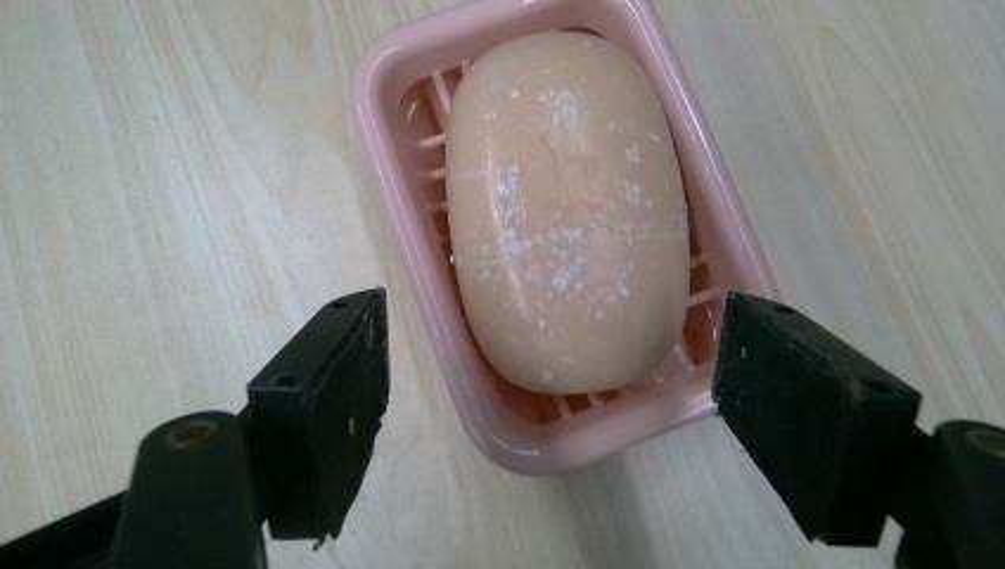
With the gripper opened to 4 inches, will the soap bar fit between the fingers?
yes
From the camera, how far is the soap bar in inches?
Seen from the camera, the soap bar lies at a depth of 4.6 inches.
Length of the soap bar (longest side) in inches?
The object referred to as the soap bar is roughly 3.4 inches long.
